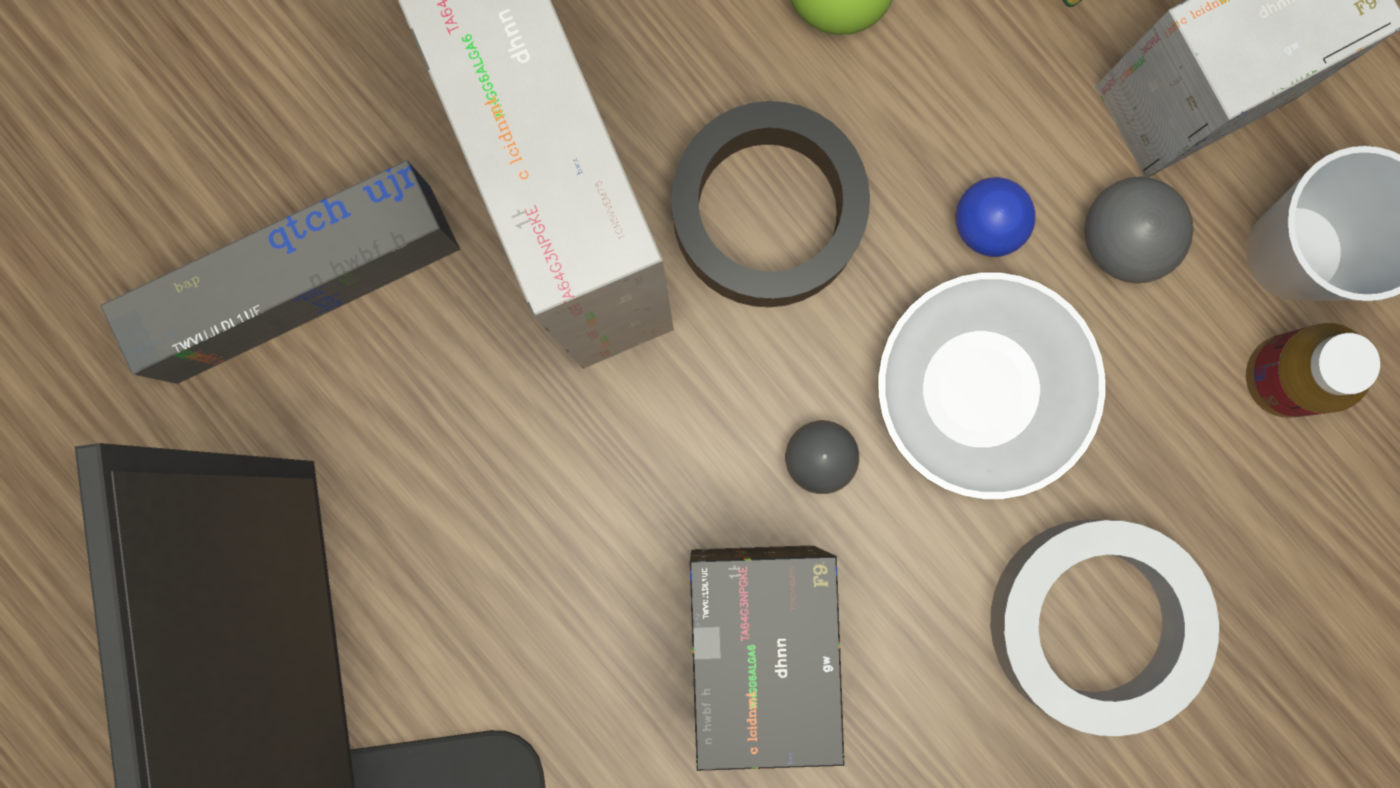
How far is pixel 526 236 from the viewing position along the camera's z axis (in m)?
0.710

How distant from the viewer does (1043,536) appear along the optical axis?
98.5cm

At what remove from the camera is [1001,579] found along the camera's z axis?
39.30 inches

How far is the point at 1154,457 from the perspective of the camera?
1.010 meters

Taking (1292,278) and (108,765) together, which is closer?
(1292,278)

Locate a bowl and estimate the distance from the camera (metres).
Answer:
(992, 385), 1.008 metres

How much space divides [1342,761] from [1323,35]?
39.7 centimetres

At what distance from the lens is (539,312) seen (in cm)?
70.9

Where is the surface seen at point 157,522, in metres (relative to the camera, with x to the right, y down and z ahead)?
(-0.185, 0.044, 0.630)

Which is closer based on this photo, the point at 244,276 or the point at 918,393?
the point at 244,276

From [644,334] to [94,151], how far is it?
0.326m

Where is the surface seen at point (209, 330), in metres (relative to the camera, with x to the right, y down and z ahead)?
(-0.247, -0.032, 0.930)

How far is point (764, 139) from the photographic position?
100.3cm

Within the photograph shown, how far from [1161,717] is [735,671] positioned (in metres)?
0.257

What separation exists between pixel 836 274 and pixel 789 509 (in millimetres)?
133

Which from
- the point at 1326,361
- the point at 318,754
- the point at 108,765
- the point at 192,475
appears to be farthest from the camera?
the point at 108,765

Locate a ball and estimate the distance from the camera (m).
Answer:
(822, 457), 0.970 m

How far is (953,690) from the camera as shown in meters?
1.003

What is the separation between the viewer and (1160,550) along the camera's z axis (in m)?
0.959
